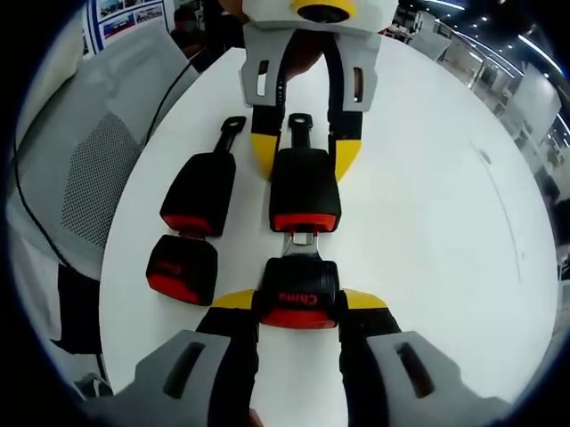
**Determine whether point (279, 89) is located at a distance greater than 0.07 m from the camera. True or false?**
True

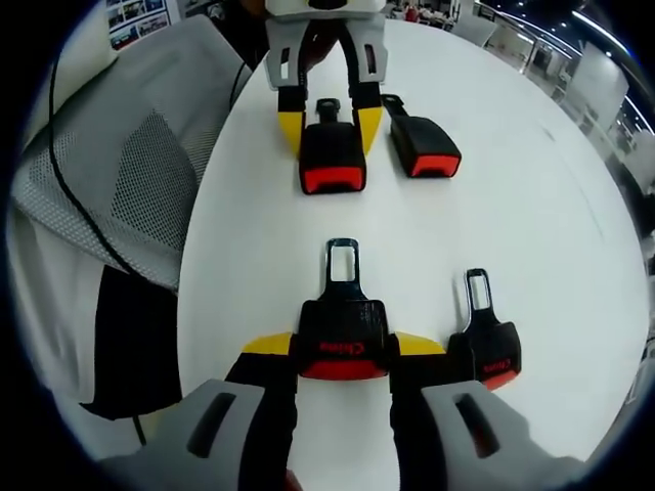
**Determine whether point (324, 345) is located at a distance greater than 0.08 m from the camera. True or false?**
True

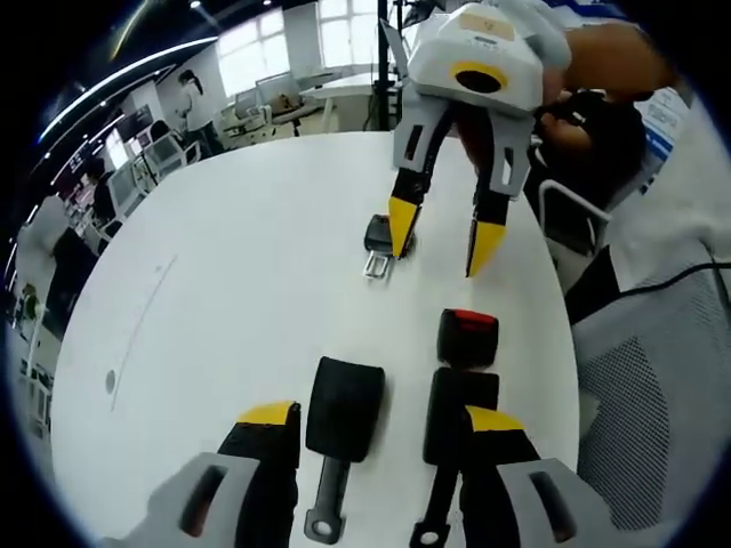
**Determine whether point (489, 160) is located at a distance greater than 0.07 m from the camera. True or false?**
True

